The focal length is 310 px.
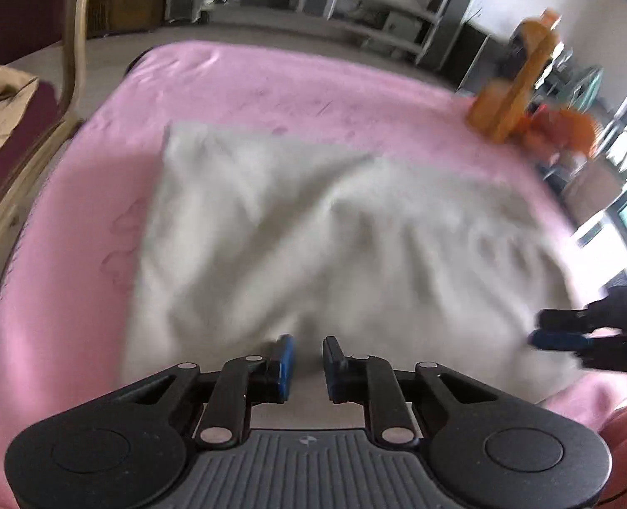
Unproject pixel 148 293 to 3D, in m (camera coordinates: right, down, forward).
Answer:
(-0.090, 0.021, 0.152)

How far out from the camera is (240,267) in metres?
0.181

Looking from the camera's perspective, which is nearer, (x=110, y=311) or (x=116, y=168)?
(x=110, y=311)

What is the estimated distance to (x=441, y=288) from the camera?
0.709 feet

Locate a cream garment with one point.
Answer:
(307, 236)

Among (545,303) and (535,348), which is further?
(545,303)

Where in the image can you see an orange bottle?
[515, 90]

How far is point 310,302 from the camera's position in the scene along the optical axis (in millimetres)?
181

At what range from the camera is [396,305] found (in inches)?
7.82

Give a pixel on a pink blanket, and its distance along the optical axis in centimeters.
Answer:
[265, 86], 37.3 centimeters

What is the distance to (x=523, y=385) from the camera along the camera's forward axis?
18.6cm

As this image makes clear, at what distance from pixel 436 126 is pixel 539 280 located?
11.67 inches

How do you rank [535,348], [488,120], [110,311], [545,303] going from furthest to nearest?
[488,120]
[545,303]
[535,348]
[110,311]

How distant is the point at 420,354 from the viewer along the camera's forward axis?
0.183 m

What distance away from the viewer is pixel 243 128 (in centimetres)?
29.9

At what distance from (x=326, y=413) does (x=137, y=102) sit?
37.3 centimetres

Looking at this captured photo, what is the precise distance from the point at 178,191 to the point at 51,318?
0.405 feet

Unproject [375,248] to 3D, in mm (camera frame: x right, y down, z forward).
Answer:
(45, -4, 219)

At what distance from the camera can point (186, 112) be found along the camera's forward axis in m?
0.298

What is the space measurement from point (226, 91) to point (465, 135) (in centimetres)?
38.9
